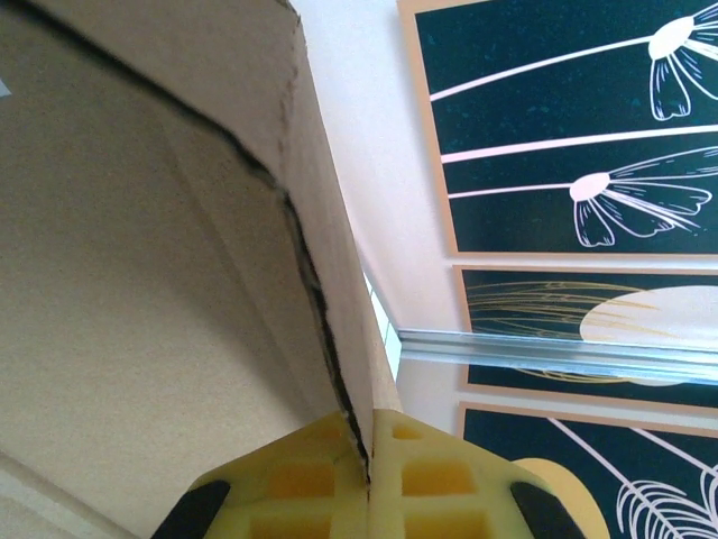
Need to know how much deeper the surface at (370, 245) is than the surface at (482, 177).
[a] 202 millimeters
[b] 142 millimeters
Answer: b
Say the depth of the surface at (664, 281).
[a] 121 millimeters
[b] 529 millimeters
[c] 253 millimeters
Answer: b
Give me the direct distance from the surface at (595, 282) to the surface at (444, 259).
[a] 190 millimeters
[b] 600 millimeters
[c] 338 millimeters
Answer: a
